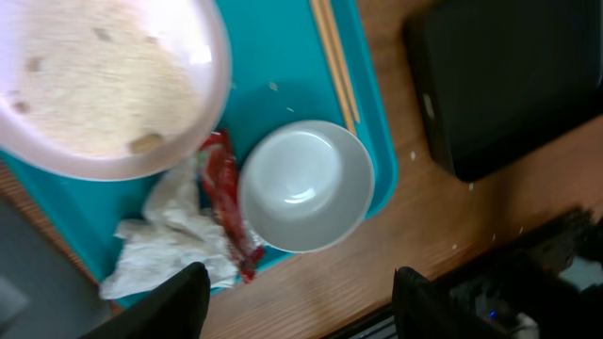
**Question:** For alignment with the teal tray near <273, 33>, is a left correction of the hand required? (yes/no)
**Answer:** Yes

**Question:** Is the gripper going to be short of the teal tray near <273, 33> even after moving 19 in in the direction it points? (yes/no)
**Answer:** No

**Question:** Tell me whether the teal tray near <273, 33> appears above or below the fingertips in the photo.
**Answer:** Above

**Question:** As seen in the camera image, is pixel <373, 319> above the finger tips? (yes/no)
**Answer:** No

